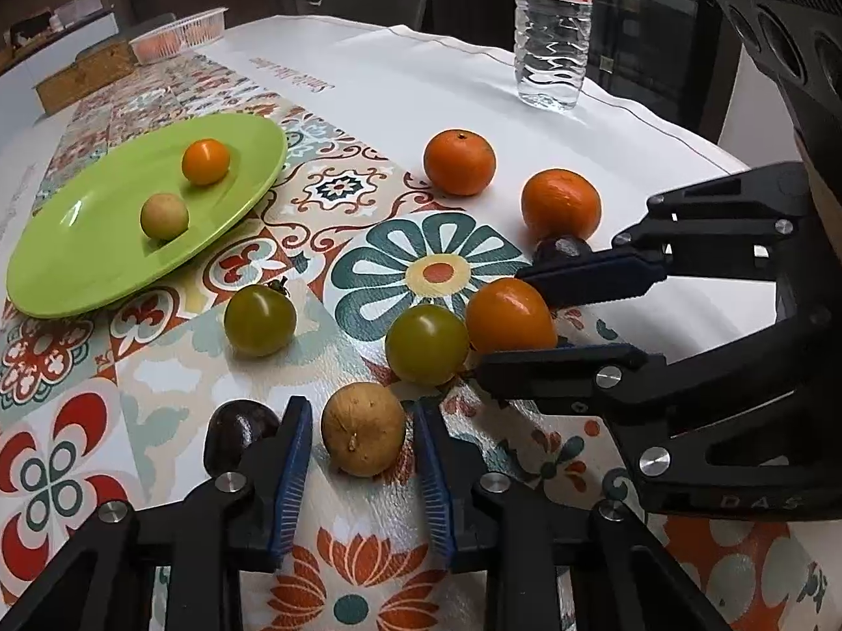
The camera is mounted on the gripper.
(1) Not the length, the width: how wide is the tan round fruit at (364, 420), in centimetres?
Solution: That'd be about 2.5 cm.
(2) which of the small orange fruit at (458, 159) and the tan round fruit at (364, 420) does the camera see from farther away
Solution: The small orange fruit.
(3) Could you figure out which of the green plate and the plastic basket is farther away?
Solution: That would be the plastic basket.
